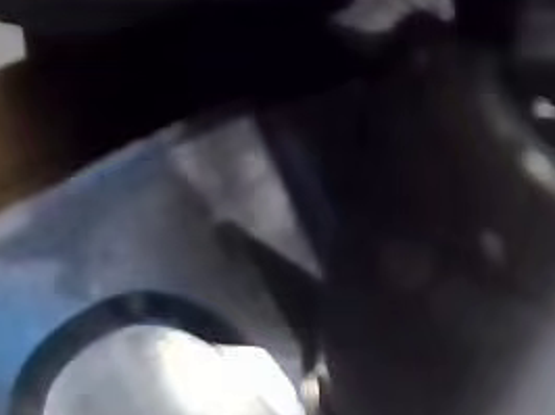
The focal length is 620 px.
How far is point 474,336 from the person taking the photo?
0.183ft

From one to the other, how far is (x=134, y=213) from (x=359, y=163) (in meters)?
0.027

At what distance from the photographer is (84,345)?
0.259ft

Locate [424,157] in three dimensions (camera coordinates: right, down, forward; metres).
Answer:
(0.013, -0.004, 0.057)

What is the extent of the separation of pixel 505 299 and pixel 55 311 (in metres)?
0.051

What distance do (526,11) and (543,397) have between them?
0.031m

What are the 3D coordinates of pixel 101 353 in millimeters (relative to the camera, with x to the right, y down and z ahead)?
(-23, 19, 80)

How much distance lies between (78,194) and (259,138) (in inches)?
0.84

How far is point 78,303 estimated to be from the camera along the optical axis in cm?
7.6

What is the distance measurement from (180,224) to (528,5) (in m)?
0.043

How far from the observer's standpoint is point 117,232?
73mm

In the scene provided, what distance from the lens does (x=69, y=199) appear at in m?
0.066

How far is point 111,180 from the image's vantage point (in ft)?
0.222

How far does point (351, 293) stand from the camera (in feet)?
0.216

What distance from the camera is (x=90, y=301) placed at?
76 mm

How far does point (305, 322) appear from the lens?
8.2 cm

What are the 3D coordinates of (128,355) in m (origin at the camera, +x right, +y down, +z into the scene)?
(-0.019, 0.019, 0.081)
